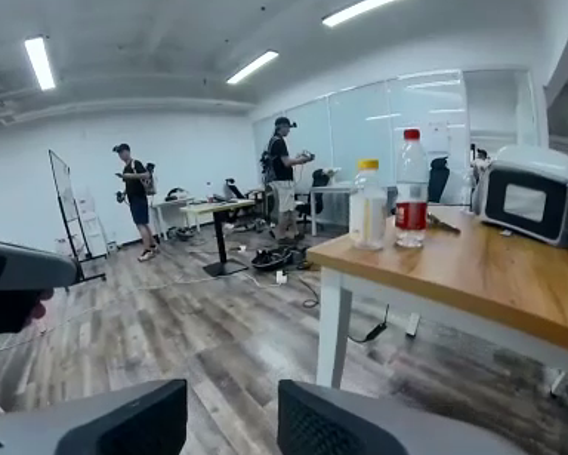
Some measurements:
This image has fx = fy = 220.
What's the camera-distance offset of the surface at column 188, row 354 beyond the surface at column 266, row 399 in centimetres? Round it.
The surface at column 188, row 354 is farther by 26 cm.
What's the camera-distance offset of the surface at column 293, row 140 beyond the surface at column 107, row 390 in centimetres? Round it.
The surface at column 293, row 140 is farther by 408 cm.
What's the camera-distance offset of the surface at column 33, row 175 beyond the surface at column 222, row 337 in centimetres? Round it.
The surface at column 33, row 175 is farther by 129 cm.
How far back from the lens is the surface at column 397, row 111 in centimetres? Round it.
That's 331 cm.
What's the length of the vector from the surface at column 397, row 111 to the surface at column 222, row 337 in centimetres? Round it.
I get 385 cm.
